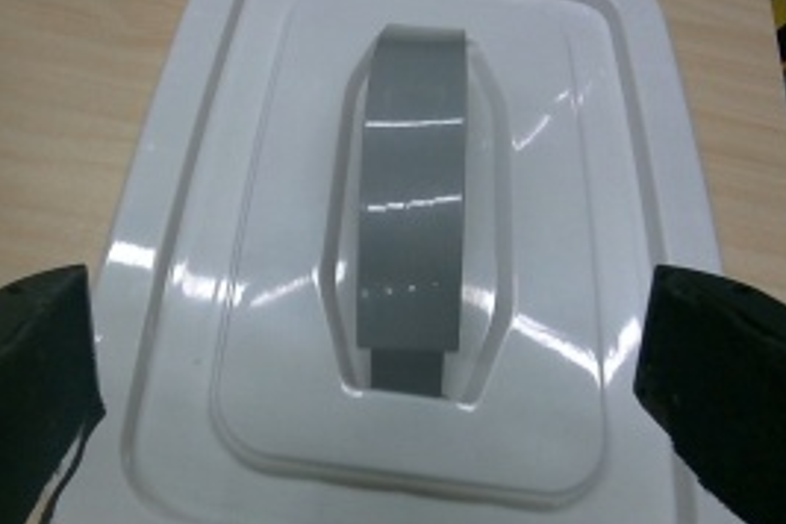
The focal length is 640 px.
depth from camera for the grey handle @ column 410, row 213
14.8 cm.

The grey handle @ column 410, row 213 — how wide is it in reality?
2.4 cm.

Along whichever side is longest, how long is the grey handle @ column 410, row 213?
9.6 cm.

